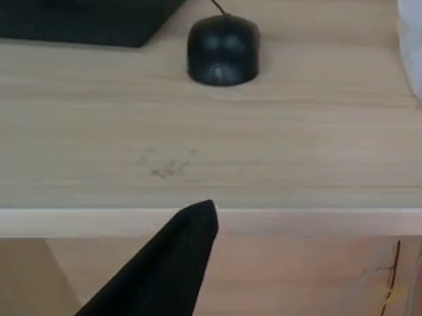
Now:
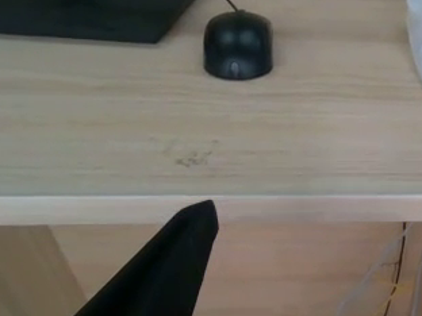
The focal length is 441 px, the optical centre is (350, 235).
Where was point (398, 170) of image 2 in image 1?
[382, 182]
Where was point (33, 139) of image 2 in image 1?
[6, 148]
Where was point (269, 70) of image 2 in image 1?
[254, 76]
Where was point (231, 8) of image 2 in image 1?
[219, 12]
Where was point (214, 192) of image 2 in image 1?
hidden
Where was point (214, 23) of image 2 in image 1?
[198, 27]
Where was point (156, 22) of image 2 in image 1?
[141, 25]
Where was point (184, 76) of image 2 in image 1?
[166, 82]
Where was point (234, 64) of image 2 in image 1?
[218, 69]
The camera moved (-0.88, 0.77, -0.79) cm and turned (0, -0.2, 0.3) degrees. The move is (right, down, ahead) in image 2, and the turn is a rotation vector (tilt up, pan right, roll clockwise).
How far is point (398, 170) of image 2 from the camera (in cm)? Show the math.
Match in image 1: (382, 182)
Lens distortion: small
Without the rotation = (382, 182) rotated by (0, 0.2, -0.3) degrees = (383, 182)
Parallax in x = 383 - 398 = -15 px
Pixels from centre = 383 - 350 = 33 px
Depth = (focal length * move right - pixels from centre * move ahead) / parallax = (441 * (-0.88) - 33 * (-0.79)) / (-15) = (-388.08 - (-26.07)) / (-15) = -362.01 / (-15) = 24.1 cm
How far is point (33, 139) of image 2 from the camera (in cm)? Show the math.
Match in image 1: (6, 148)
Lens distortion: small
Without the rotation = (6, 148) rotated by (0, 0.2, -0.3) degrees = (8, 150)
Parallax in x = 8 - 33 = -25 px
Pixels from centre = 8 - 350 = -342 px
Depth = (focal length * move right - pixels from centre * move ahead) / parallax = (441 * (-0.88) - (-342) * (-0.79)) / (-25) = (-388.08 - 270.18) / (-25) = -658.26 / (-25) = 26.3 cm
